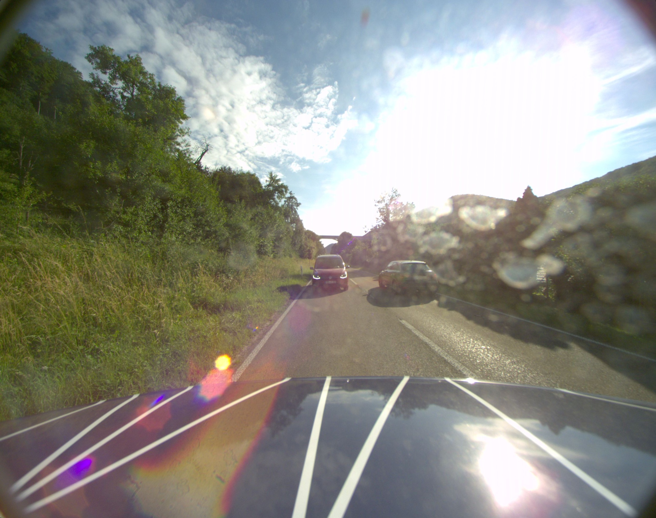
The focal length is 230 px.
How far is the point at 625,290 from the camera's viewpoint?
6967mm

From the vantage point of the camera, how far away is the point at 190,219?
10345 millimetres

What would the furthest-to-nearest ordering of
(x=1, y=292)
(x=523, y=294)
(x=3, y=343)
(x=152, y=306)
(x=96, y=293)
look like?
(x=523, y=294) → (x=152, y=306) → (x=96, y=293) → (x=1, y=292) → (x=3, y=343)

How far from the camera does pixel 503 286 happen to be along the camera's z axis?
11352mm

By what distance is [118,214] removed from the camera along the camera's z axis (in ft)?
22.6

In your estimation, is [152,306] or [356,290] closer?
[152,306]

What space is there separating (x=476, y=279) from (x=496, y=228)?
305 centimetres

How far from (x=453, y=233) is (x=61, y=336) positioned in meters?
17.1

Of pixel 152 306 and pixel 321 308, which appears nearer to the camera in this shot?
pixel 152 306

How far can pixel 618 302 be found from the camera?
697cm

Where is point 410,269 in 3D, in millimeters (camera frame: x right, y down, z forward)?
(2878, 283, 8186)

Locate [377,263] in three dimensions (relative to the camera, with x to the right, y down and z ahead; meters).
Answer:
(8.56, 0.43, 40.65)

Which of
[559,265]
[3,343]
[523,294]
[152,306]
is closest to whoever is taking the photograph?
[3,343]

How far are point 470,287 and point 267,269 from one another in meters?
12.0

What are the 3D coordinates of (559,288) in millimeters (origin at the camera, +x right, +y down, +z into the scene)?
(8691, 1017, 8687)

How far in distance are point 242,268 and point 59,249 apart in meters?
5.81

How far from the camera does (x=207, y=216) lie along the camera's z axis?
11.0 meters

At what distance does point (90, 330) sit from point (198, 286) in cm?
340

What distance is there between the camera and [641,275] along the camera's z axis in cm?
659

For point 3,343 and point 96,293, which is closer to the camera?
point 3,343

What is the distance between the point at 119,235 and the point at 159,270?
5.80 ft

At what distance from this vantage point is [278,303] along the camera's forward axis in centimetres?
802

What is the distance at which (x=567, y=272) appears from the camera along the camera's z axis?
8.73 meters
